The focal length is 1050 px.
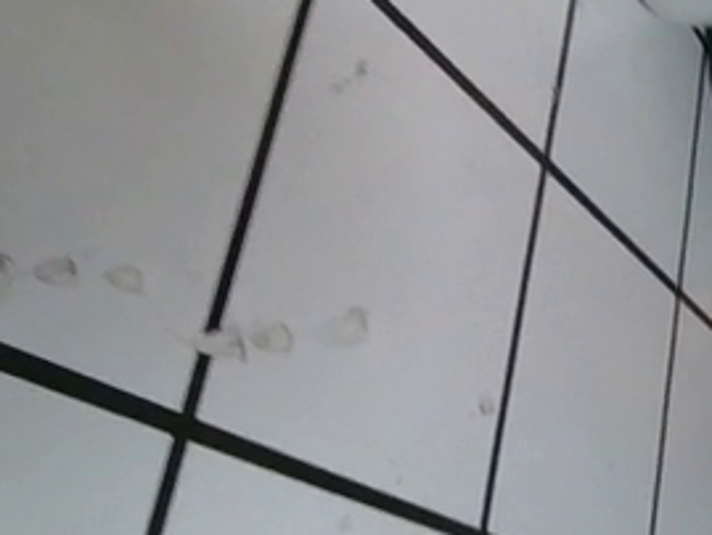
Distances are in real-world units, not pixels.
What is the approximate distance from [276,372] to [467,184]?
0.078 m

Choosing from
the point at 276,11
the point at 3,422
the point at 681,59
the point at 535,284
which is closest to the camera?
the point at 3,422

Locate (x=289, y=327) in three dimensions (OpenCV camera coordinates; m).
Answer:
(-0.012, 0.011, 0.202)

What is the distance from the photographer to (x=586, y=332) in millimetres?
299

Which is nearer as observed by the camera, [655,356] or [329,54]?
[329,54]

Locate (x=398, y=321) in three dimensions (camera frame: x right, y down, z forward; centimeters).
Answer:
(0.9, 1.2, 22.9)

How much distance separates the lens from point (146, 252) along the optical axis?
0.175 meters

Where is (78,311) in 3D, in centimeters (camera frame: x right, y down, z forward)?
(-4.2, 0.6, 16.4)

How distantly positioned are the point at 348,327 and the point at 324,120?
1.66 inches

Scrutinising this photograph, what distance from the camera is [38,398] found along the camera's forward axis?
0.159 meters

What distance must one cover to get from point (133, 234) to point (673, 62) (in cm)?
24.5

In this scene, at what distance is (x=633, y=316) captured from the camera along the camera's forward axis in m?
0.324

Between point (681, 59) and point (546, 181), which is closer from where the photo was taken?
point (546, 181)

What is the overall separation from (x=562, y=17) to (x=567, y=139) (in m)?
0.035

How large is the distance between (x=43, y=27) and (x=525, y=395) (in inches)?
6.27

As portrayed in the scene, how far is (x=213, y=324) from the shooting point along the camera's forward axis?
187 millimetres

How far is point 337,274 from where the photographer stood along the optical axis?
21.3cm

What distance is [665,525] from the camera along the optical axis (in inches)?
13.31

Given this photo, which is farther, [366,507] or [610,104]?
[610,104]

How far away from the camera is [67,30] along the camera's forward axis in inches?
6.42

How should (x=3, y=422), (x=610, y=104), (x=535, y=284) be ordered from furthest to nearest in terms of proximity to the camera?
(x=610, y=104) > (x=535, y=284) > (x=3, y=422)

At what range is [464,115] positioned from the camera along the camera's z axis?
9.89 inches

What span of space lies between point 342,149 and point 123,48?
0.057 metres
